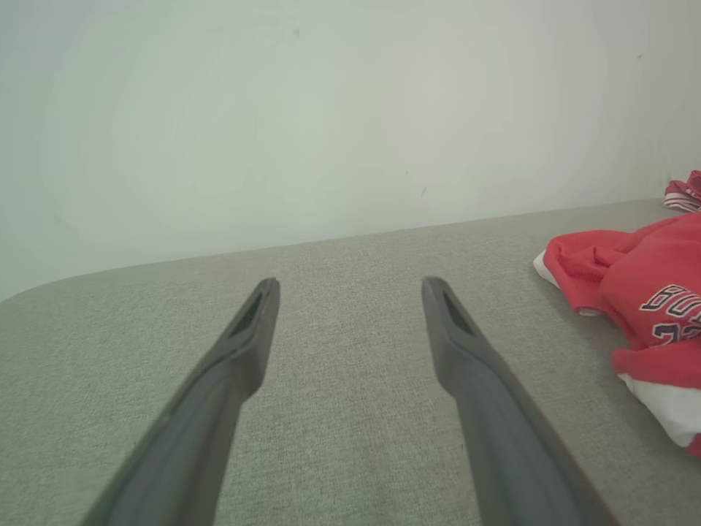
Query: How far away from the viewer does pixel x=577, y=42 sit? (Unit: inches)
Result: The camera is 22.6in from pixel x=577, y=42.
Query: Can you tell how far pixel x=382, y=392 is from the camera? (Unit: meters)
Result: Close to 0.228m.
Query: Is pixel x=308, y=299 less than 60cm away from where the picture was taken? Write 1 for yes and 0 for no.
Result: 1
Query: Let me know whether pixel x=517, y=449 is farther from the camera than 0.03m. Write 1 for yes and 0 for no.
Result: 1
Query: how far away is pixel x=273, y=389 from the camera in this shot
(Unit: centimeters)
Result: Depth: 23.5cm.
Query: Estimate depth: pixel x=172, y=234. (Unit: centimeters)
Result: Somewhere near 58.7cm.
